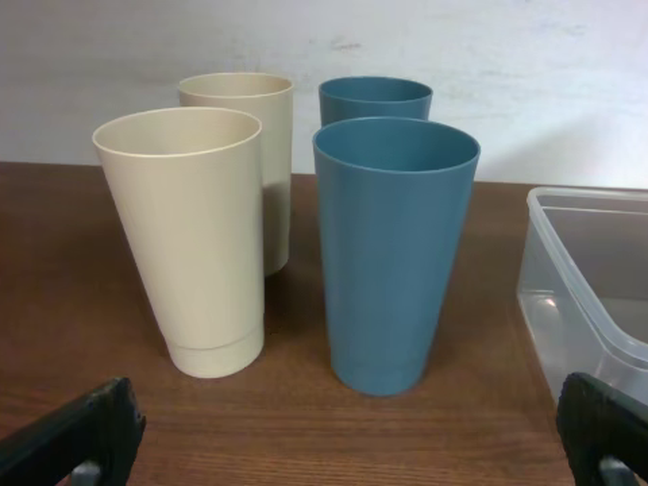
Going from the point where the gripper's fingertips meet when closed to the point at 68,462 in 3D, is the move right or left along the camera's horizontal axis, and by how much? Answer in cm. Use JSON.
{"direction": "left", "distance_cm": 4.8}

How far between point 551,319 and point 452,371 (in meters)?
0.080

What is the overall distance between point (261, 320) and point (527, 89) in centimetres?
45.2

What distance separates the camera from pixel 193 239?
0.245m

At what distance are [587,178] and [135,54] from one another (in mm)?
630

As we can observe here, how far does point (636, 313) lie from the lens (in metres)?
0.357

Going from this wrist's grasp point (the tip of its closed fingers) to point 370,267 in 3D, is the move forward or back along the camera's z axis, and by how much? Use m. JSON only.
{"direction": "forward", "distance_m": 0.139}

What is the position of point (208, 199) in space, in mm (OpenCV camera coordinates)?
(-60, -23, 234)

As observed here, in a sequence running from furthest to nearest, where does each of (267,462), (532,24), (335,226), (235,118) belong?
1. (532,24)
2. (235,118)
3. (267,462)
4. (335,226)

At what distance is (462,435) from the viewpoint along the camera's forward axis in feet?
0.880

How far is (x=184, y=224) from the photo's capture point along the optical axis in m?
0.238

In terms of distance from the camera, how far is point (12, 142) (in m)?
0.661

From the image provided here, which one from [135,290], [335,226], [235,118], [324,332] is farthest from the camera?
[135,290]

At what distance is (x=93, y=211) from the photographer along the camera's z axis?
1.756 feet

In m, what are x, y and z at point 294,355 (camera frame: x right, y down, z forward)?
(-0.021, 0.084, 0.329)

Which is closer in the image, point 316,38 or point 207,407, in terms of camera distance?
point 207,407

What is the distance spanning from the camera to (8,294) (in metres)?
0.400

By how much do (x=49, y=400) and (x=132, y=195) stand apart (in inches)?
6.67

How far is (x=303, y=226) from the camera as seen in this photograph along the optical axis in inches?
19.56

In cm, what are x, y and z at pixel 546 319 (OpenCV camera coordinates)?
(16.3, 5.6, 31.0)

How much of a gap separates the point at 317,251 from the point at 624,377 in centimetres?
29.6

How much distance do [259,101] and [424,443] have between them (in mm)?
254

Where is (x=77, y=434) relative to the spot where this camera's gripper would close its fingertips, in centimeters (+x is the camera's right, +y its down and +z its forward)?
(-4.7, -0.1, -1.8)

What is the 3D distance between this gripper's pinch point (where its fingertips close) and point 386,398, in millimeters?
214

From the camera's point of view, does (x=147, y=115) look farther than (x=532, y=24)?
No

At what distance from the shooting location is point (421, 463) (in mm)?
253

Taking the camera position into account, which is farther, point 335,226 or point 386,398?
point 386,398
